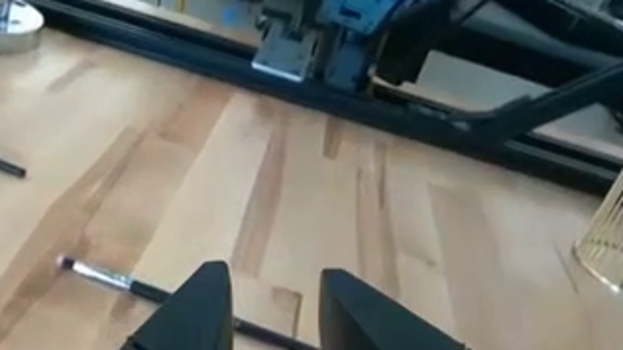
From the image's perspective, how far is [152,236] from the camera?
0.346 metres

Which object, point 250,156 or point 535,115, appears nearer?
point 250,156

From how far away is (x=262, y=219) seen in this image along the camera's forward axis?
400 millimetres

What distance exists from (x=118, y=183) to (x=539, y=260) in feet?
0.962

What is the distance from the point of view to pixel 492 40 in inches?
35.01

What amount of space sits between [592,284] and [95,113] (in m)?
0.369

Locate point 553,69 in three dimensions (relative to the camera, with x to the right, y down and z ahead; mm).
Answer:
(312, -138, 884)

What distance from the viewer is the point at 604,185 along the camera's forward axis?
610 millimetres

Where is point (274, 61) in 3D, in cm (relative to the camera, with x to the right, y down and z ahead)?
(-3.7, -10.7, 60.4)

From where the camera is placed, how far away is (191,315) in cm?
8.2

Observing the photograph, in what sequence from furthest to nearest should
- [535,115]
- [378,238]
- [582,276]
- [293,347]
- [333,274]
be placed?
[535,115]
[582,276]
[378,238]
[293,347]
[333,274]

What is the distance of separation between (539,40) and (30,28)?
0.654 meters

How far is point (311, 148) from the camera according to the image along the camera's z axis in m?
0.514

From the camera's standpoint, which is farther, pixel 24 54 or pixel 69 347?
pixel 24 54

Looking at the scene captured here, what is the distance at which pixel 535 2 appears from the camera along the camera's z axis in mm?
957

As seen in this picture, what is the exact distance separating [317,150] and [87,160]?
0.192 metres

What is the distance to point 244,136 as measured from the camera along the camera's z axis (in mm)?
498

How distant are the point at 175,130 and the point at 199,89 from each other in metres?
0.093

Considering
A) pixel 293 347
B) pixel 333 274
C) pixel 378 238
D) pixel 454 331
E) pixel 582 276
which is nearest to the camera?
pixel 333 274

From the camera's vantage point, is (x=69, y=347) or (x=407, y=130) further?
(x=407, y=130)

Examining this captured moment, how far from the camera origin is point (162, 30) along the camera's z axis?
616mm

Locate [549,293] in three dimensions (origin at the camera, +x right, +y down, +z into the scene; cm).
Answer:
(15.1, 7.7, 43.2)

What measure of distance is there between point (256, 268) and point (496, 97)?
0.567 metres
